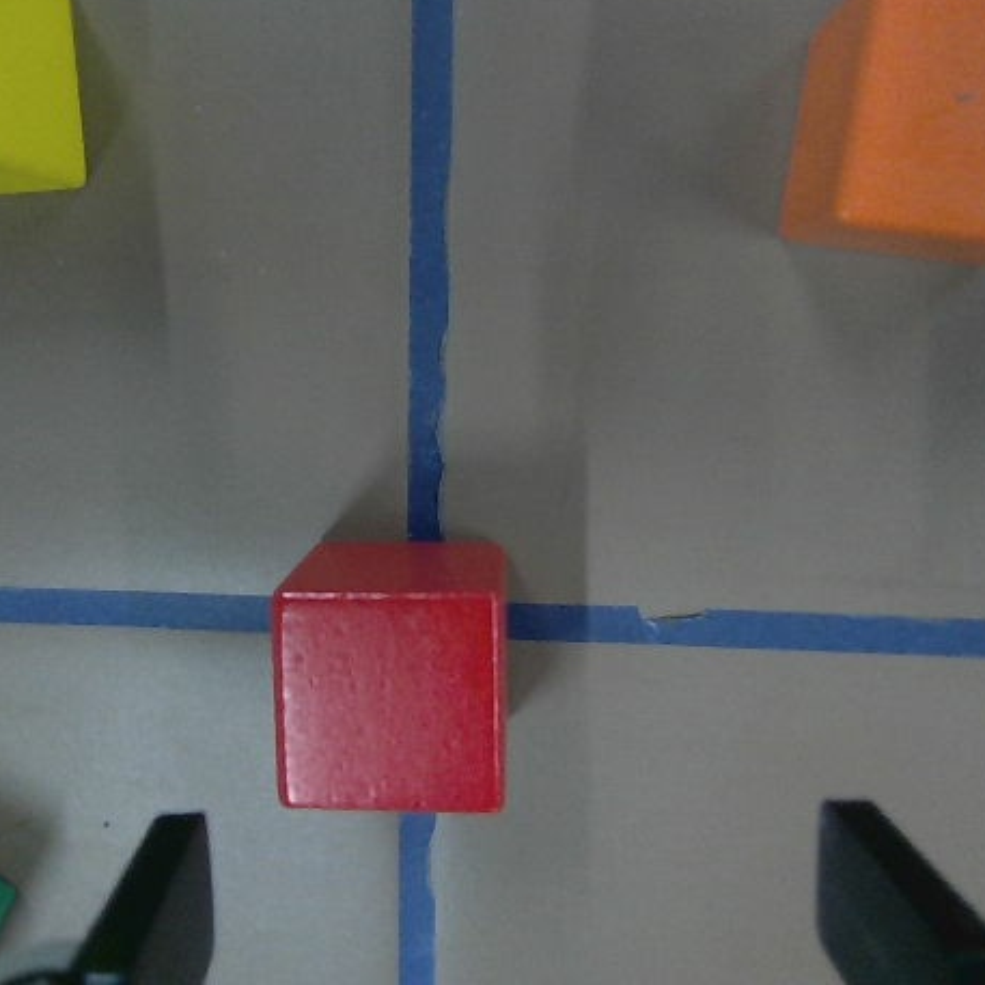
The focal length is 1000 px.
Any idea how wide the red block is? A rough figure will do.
5 cm

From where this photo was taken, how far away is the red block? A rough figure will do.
21 cm

